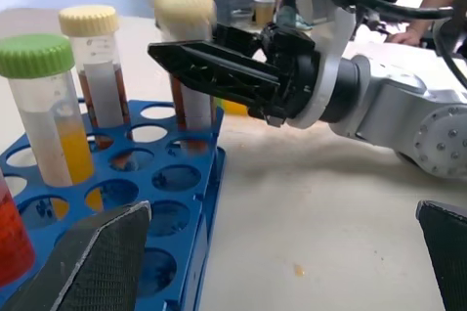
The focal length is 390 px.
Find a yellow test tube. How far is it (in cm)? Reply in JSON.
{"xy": [36, 63], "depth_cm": 17.2}
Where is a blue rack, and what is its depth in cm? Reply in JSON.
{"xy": [175, 179], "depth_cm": 23.1}
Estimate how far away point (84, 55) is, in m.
0.240
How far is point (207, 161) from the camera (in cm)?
23.7
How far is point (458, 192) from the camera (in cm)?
29.1
